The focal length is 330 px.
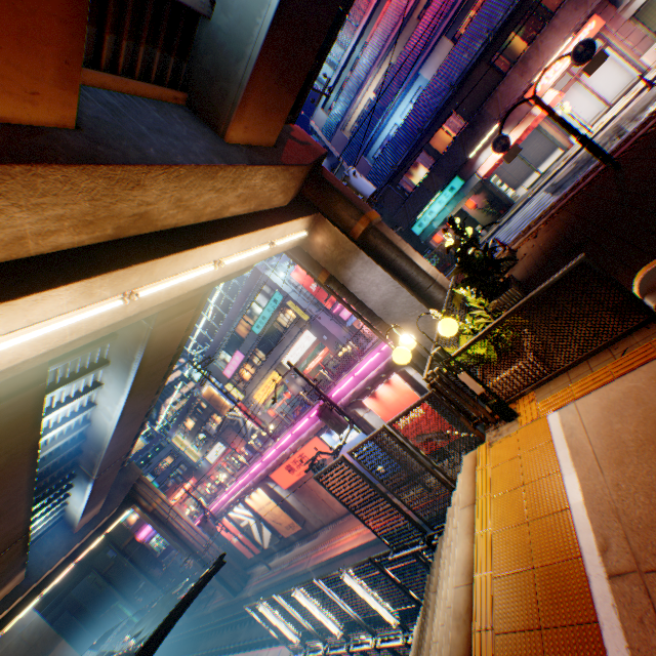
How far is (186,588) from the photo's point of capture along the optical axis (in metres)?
38.2

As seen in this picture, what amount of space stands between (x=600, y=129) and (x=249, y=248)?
1921cm

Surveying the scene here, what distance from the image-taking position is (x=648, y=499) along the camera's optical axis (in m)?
2.73

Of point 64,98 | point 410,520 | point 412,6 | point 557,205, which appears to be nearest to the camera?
point 64,98

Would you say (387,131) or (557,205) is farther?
(387,131)

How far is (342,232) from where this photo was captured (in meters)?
12.0

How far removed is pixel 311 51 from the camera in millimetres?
7641

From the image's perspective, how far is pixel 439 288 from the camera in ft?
38.5

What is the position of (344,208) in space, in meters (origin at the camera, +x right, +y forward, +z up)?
(0.61, 11.82, 4.30)

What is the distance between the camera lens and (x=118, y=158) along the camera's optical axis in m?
4.82

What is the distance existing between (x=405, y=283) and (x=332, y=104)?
2395 centimetres

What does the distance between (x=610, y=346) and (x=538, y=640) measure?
3538 millimetres

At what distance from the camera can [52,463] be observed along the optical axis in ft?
52.4

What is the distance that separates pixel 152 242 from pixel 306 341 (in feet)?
85.3

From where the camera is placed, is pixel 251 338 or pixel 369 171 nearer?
pixel 369 171

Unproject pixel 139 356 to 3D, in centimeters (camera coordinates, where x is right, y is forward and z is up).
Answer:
(-708, 1234, -106)

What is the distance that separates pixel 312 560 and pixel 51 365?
20.4 m

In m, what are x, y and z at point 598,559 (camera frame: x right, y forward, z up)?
(2.24, 2.71, -1.91)

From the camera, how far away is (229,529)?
2752 cm

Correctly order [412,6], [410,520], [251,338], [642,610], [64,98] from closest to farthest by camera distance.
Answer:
[642,610], [64,98], [410,520], [412,6], [251,338]

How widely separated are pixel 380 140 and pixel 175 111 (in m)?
20.6

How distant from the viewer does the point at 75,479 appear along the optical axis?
814 inches
